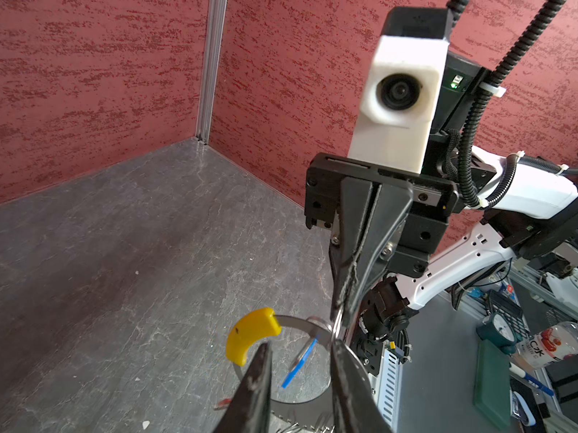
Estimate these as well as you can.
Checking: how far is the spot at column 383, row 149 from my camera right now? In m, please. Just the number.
0.157
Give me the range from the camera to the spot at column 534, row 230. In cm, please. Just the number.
34.4
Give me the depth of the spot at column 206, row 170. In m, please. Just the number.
0.783
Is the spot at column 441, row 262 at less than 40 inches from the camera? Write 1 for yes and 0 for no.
1
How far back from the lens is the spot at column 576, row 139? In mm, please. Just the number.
497
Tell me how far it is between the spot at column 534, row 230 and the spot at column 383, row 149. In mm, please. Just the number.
361
